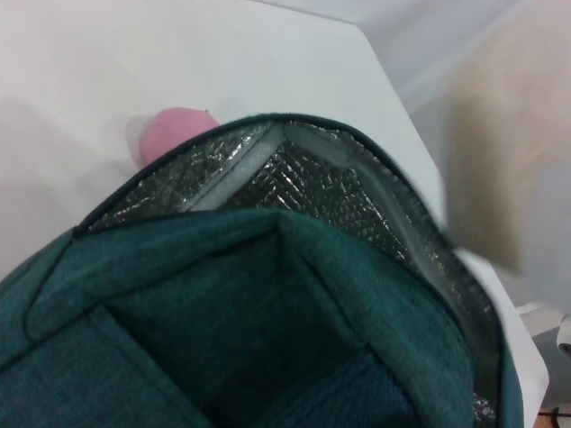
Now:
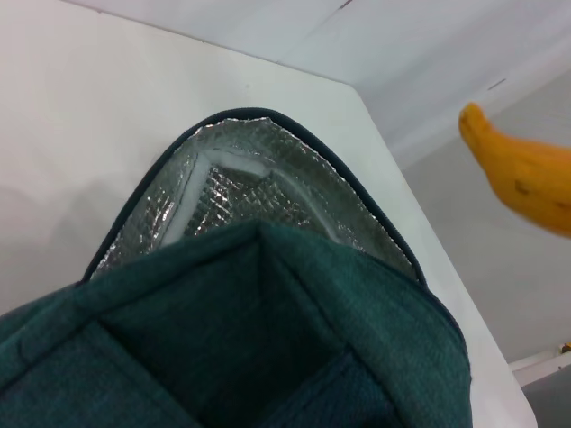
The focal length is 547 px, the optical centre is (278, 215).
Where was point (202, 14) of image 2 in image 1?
out of view
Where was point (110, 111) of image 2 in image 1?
[76, 73]
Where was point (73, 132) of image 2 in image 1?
[33, 102]
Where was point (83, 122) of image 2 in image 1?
[45, 89]
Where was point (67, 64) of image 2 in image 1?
[26, 23]
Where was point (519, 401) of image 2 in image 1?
[529, 353]
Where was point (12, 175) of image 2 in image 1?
out of view
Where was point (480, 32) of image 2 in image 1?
out of view
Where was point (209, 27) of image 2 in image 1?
out of view
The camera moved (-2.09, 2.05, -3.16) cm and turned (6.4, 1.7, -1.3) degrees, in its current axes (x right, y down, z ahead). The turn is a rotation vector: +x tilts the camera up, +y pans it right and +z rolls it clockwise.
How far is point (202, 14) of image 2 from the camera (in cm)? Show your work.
Match in image 1: out of view, so can't triangulate
Depth by eye: about 52.3 cm
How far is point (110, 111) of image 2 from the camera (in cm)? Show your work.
Match in image 1: (76, 73)
Lens distortion: small
With the camera's turn undone = (76, 73) rotated by (-6.4, -1.7, 1.3) degrees = (65, 131)
Shift in x = 65 - 110 = -45 px
Pixels from centre = 65 - 278 = -213 px
Depth = (focal length * move right - pixels from centre * move ahead) / shift = (547 * (-2.09) - (-213) * (-3.16)) / (-45) = (-1143.23 - 673.08) / (-45) = -1816.31 / (-45) = 40.4 cm
